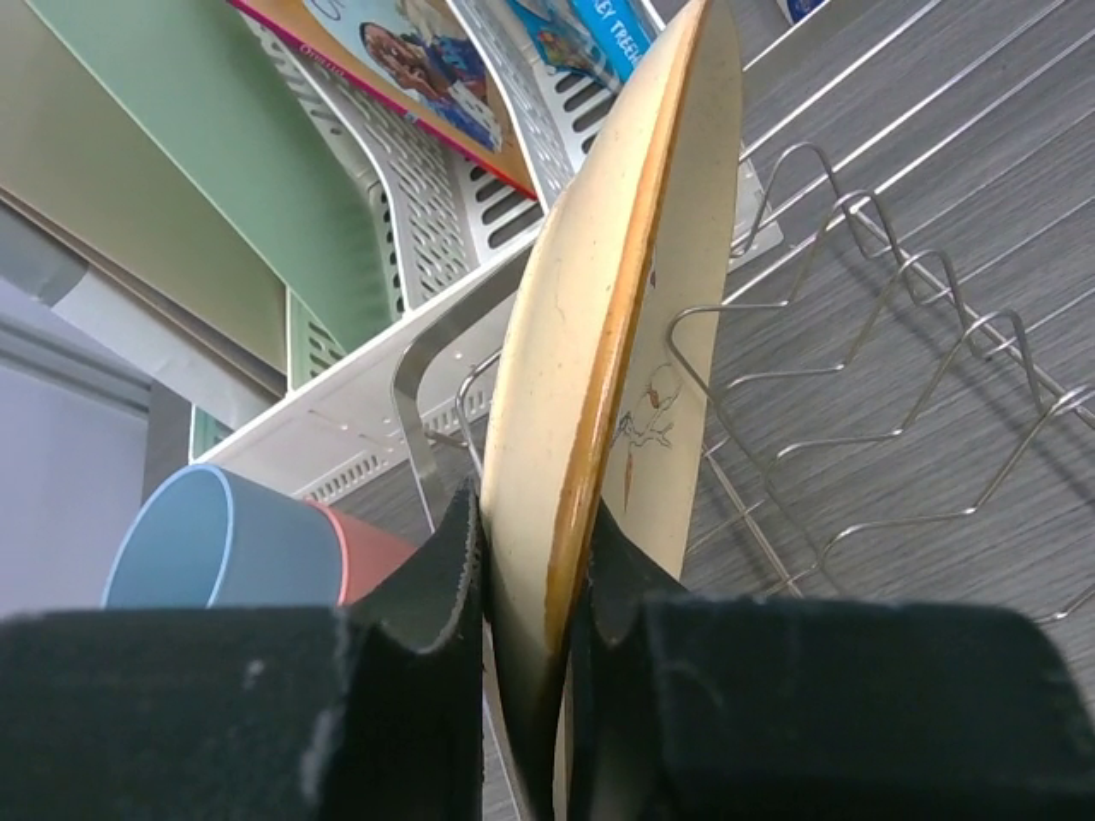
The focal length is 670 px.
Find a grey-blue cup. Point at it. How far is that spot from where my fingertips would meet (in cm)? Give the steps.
Where the fingertips would meet: at (533, 496), depth ~ 14.9 cm
Grey-blue cup: at (252, 556), depth ~ 21.6 cm
Forward = object depth - fingertip depth = 21.6 - 14.9 = 6.7 cm
Right of the fingertips ~ -9.3 cm
Down from the fingertips ~ 2.8 cm
Distance = sqrt(forward**2 + right**2 + down**2) = sqrt(6.7**2 + (-9.3)**2 + 2.8**2) = 11.8 cm
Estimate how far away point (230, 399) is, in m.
0.34
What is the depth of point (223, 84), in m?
0.31
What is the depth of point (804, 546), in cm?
26.5
